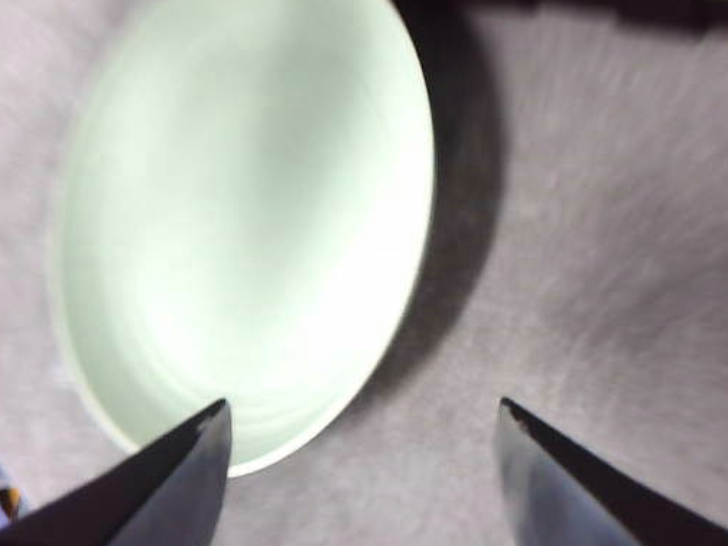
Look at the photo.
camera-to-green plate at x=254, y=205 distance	26.8 centimetres
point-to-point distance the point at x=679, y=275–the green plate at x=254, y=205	16.2 centimetres
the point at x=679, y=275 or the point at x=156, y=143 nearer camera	the point at x=679, y=275
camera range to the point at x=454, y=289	21.5 centimetres
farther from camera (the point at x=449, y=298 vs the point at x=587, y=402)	the point at x=449, y=298
